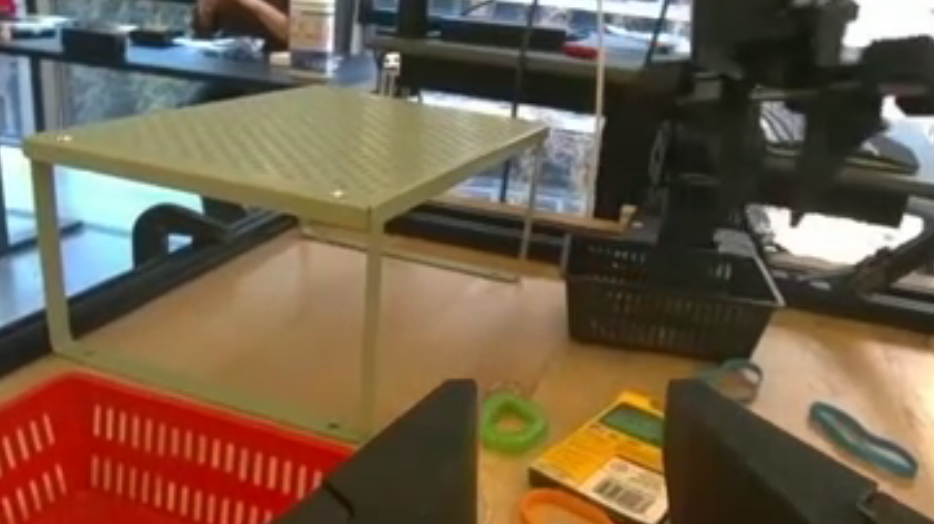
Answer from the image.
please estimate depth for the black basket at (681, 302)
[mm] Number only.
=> 576
